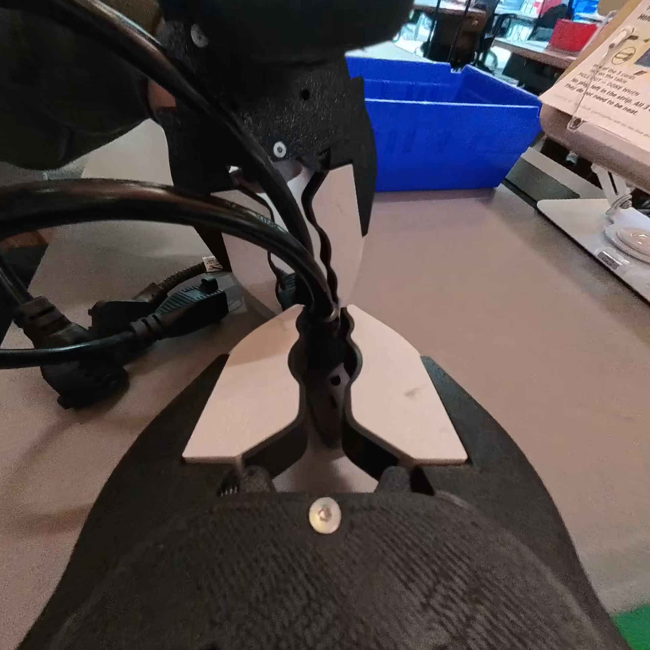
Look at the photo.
Q1. The red box at x=571, y=33 to the wide pale tabletop at x=475, y=299, how far, in centimetres? A rough figure will do. Just the number.
A1. 238

Q2. Looking at this photo, what's the depth of the printed instruction page at x=598, y=81, in centimetres? A rough figure will do. Just the number.
A2. 28

Q3. So how far away from us is the red box at x=571, y=33 in this picture, in centimetres? A rough figure will do. Just the number.
A3. 152

Q4. depth from camera for the white stand at x=580, y=218
Report lengths in centimetres. A rough figure will do. Just the number.
A4. 38

Q5. how much behind the spot at x=294, y=221 is the spot at x=521, y=387
Report lengths in centimetres. A rough figure will do. Just the number.
A5. 9

Q6. So how far is the printed instruction page at x=598, y=81 from the deep blue plastic bin at x=439, y=126, in centimetres? A rough figure will do. Just the number.
A6. 15

Q7. Check: the wide pale tabletop at x=475, y=299 nearer than 20 centimetres to camera? True or false?
A7. false

Q8. What's the range from the camera to the spot at x=302, y=307, in centimetres? A rough figure will do. Just the number.
A8. 12

